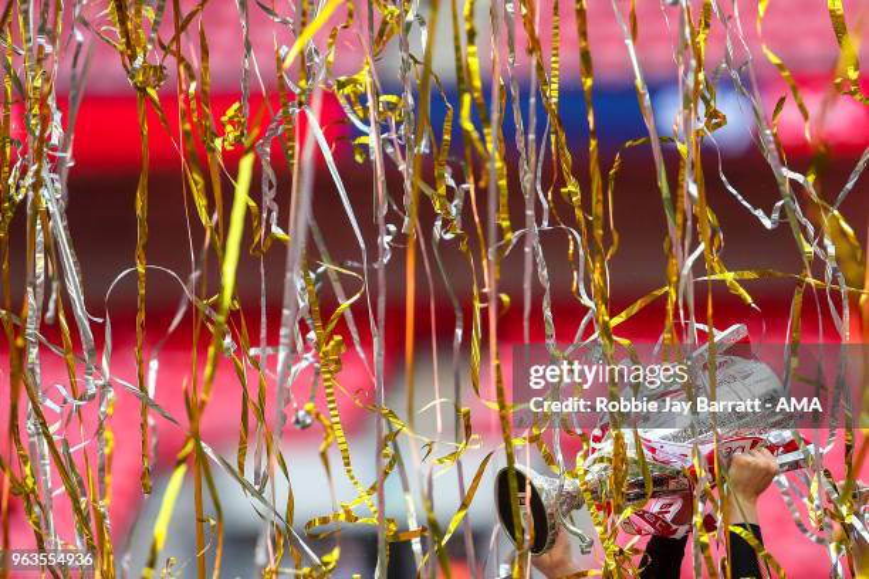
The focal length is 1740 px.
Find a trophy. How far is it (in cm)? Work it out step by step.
Position in the image: (659, 460)
Endpoints: (506, 528), (781, 392)
Apparent size = sqrt((781 - 506)^2 + (528 - 392)^2) = 307 px
Physical size: about 42.0 cm
Depth = focal length * physical size / apparent size = 1740 * 42.0 / 307 = 238.0 cm
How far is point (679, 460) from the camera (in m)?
2.37
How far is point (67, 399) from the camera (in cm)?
187.7
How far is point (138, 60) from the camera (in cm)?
185.4
